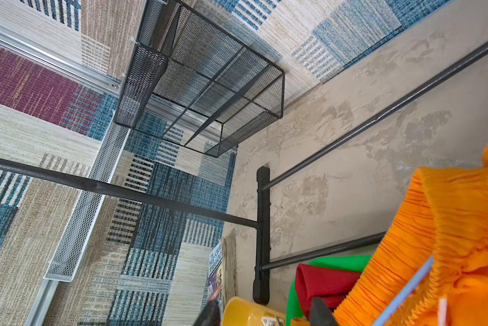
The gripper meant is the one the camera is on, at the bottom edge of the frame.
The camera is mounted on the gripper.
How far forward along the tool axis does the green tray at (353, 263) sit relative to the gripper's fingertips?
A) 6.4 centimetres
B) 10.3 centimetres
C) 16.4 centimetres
C
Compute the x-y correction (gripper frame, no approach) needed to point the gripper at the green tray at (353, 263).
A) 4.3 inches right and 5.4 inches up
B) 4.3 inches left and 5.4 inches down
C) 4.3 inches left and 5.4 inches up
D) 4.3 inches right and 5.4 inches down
D
